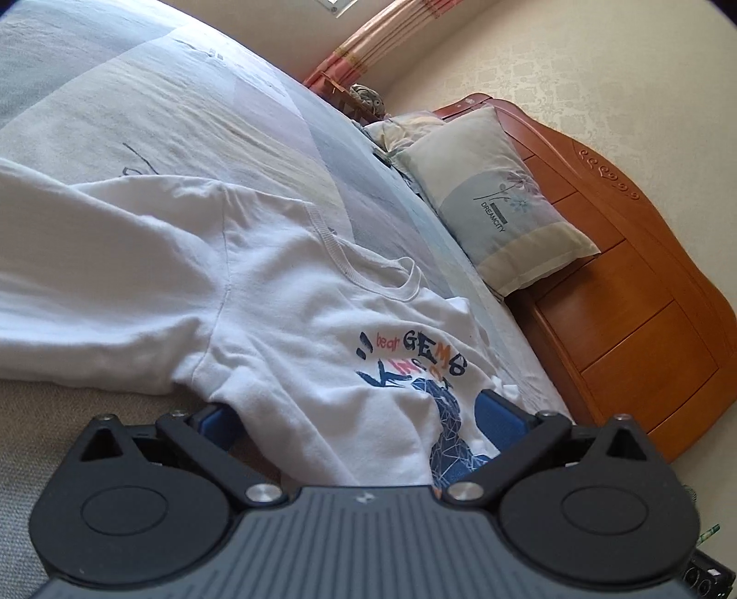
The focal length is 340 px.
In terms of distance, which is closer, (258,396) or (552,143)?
(258,396)

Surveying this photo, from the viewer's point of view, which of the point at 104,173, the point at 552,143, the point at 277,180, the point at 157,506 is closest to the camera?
the point at 157,506

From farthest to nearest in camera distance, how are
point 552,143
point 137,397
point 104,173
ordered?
point 552,143 > point 104,173 > point 137,397

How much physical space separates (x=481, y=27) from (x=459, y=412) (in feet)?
8.527

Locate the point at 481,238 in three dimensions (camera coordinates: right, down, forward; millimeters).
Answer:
(317, -196, 887)

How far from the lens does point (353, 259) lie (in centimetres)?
33.3

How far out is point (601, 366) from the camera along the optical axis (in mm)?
762

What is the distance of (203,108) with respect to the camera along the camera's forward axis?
300 millimetres

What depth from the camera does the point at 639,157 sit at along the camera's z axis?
3.038ft

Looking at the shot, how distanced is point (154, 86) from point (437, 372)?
0.408m

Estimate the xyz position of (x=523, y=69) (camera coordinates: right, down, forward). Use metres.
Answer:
(0.867, -1.321, 1.389)

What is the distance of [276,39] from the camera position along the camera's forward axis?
5.357ft

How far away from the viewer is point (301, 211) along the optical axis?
290 millimetres

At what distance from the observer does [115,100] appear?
0.187 m

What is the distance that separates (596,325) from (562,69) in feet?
4.575

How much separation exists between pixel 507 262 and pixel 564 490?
887 mm

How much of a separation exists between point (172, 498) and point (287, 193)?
320mm

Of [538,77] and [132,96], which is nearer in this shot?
[132,96]

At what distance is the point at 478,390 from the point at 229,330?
0.268 m

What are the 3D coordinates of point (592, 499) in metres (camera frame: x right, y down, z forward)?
(0.043, 0.036, 0.047)

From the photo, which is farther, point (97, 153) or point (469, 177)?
point (469, 177)

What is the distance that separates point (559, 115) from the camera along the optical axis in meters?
1.204

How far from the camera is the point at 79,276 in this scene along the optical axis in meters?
0.101
